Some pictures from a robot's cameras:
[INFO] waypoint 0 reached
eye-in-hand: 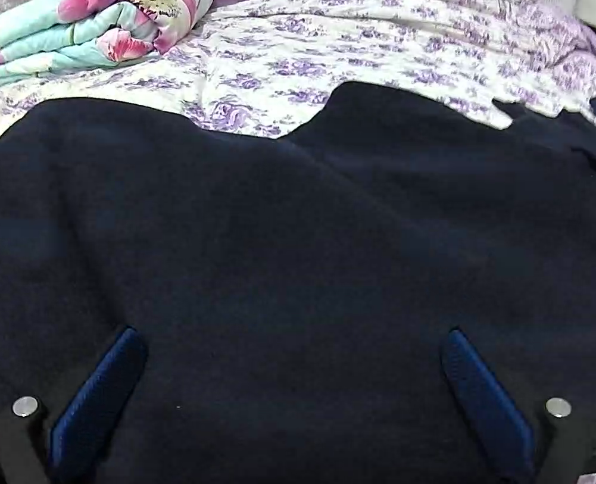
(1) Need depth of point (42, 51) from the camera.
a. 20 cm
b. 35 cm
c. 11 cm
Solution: b
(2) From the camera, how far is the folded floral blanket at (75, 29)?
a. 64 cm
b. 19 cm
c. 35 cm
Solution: c
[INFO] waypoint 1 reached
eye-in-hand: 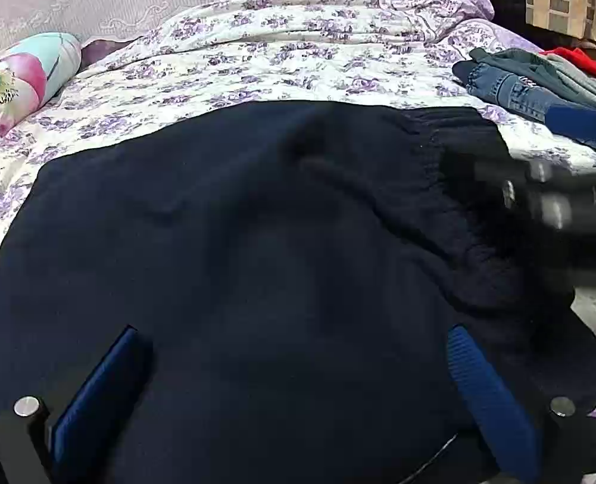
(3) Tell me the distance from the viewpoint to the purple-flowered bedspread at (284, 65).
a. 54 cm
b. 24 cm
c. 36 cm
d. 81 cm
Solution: a
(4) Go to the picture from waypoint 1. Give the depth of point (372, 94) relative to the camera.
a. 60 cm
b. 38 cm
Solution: b
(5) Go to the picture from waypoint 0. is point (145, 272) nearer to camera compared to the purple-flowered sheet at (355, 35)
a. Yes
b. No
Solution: a
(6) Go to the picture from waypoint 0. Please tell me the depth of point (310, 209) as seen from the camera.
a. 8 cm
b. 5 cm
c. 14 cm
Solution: c
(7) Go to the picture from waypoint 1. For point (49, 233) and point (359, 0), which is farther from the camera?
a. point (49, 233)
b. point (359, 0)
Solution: b
